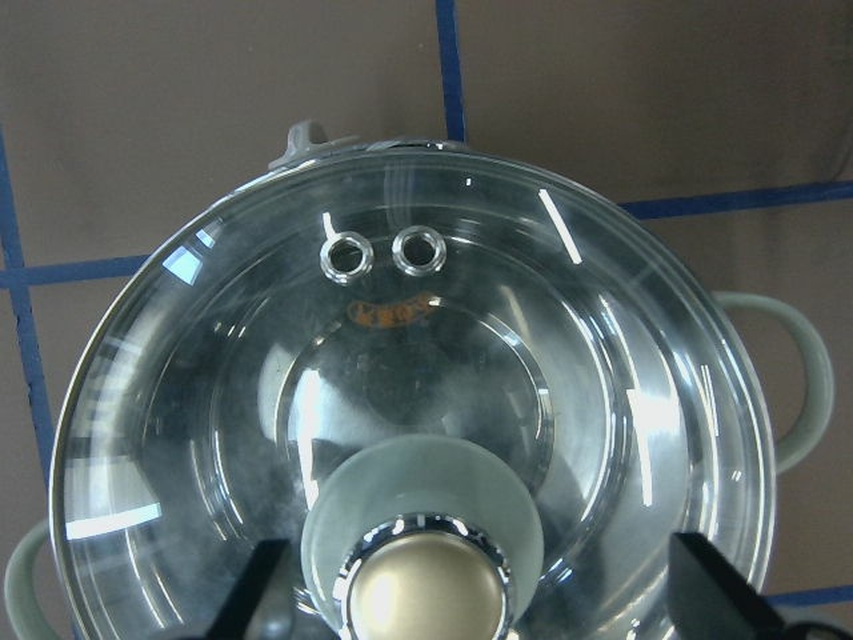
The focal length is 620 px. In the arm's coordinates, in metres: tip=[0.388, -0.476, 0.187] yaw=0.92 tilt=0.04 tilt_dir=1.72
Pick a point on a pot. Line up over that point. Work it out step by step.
Pot: pixel (401, 343)
Going straight down, the gripper lands at: (476, 547)
Gap right in the image ≈ -0.020 m
Gap up in the image ≈ 0.045 m
Image right, in the arm's axes = (cos(yaw), sin(yaw)) = (cos(0.92), sin(0.92)) = (0.606, 0.796)
Image up, in the arm's axes = (-sin(yaw), cos(yaw)) = (-0.796, 0.606)
Move = gap right × image right + gap up × image up = -0.020 × (0.606, 0.796) + 0.045 × (-0.796, 0.606) = (-0.048, 0.011) m
New position = tip + move = (0.388, -0.476) + (-0.048, 0.011) = (0.340, -0.465) m
Length of the move = √((-0.048)² + 0.011²) = 0.049 m
Already lined up (within 0.02 m)? 0.049 ≥ 0.02, so no
